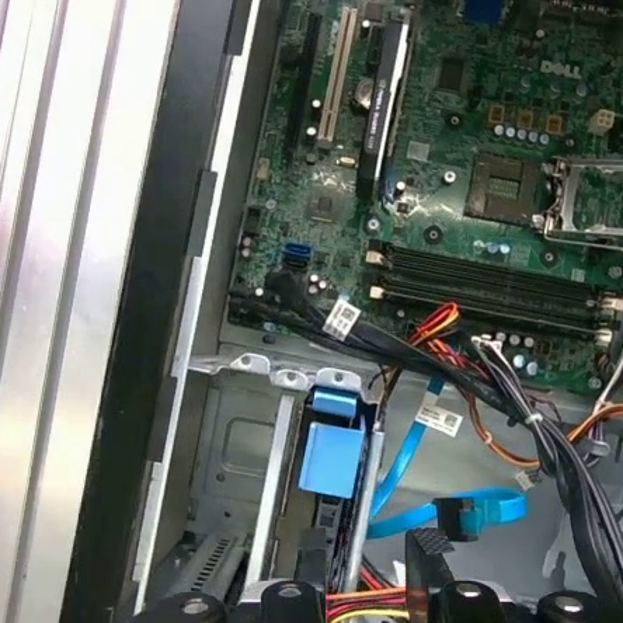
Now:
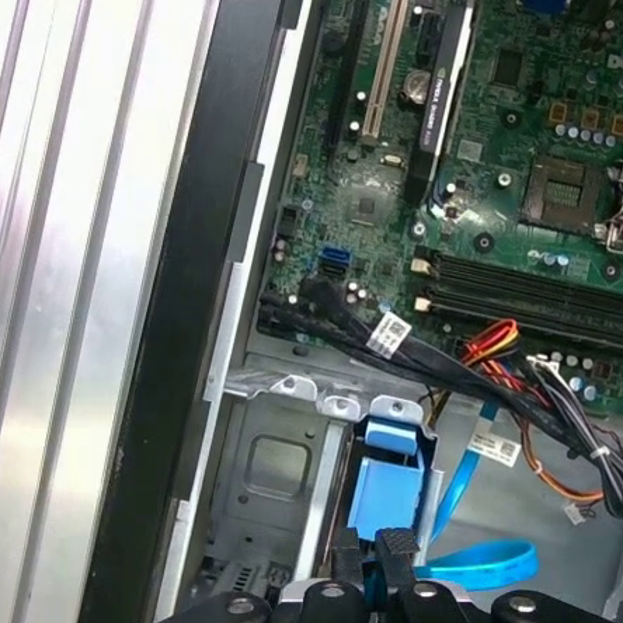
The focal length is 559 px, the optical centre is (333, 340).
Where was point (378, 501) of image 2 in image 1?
[325, 459]
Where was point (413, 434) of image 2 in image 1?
[354, 400]
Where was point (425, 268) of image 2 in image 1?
[379, 259]
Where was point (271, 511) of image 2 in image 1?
[246, 487]
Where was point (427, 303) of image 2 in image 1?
[381, 291]
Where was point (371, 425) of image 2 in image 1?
[317, 394]
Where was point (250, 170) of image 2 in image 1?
[205, 177]
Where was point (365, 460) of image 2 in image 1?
[313, 424]
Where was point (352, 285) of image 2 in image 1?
[314, 277]
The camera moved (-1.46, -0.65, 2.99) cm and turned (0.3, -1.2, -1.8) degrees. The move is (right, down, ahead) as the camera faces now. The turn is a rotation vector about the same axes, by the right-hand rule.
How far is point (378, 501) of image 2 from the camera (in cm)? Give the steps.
Same point in image 1: (325, 459)
Lens distortion: small
With the camera's turn undone = (325, 459) rotated by (-0.3, 1.2, 1.8) degrees = (333, 462)
Shift in x = 333 - 378 = -45 px
Pixels from centre = 333 - 333 = 0 px
Depth = (focal length × move right - pixels from centre × move ahead) / shift = (559 × (-1.46) - 0 × 2.99) / (-45) = (-816.14 - 0) / (-45) = -816.14 / (-45) = 18.1 cm
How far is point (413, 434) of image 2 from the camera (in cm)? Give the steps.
Same point in image 1: (354, 400)
Lens distortion: small
With the camera's turn undone = (354, 400) rotated by (-0.3, 1.2, 1.8) degrees = (364, 404)
Shift in x = 364 - 413 = -49 px
Pixels from centre = 364 - 333 = 31 px
Depth = (focal length × move right - pixels from centre × move ahead) / shift = (559 × (-1.46) - 31 × 2.99) / (-49) = (-816.14 - 92.69) / (-49) = -908.83 / (-49) = 18.5 cm
